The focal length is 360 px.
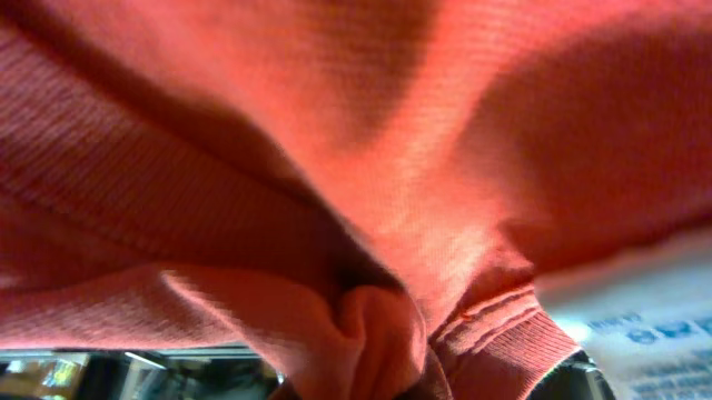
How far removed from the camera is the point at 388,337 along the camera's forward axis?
0.248 feet

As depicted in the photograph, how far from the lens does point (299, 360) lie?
68 millimetres
